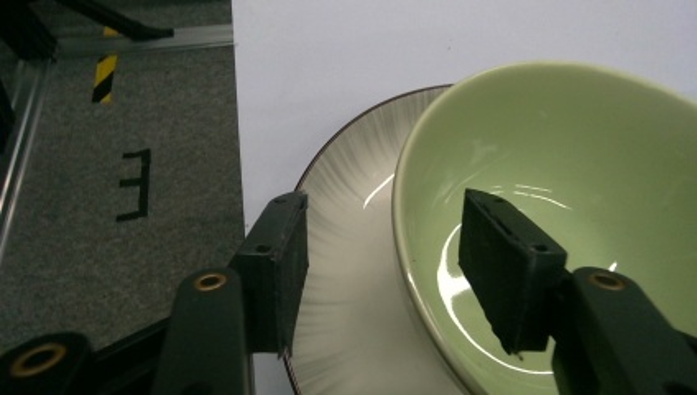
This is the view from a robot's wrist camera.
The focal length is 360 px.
Could you estimate how much farther the spot at (41, 282) is from the camera than the spot at (355, 206), in inches?
=> The distance from the camera to the spot at (41, 282) exceeds that to the spot at (355, 206) by 24.4 inches.
how much deeper in the frame is the bowl at pixel (567, 140) than the spot at (429, 311)
(Unit: inches)
=> The depth offset of the bowl at pixel (567, 140) relative to the spot at (429, 311) is 2.4 inches.
i need the depth for the plate at pixel (346, 190)
(Unit: inches)
=> Looking through the camera, the plate at pixel (346, 190) is about 6.3 inches away.
Quick one: depth of the spot at (648, 148), in inches?
=> In this image, the depth of the spot at (648, 148) is roughly 5.1 inches.
How far is the spot at (674, 107) from where the picture was taken, in inches?
=> The picture puts the spot at (674, 107) at a depth of 4.6 inches.
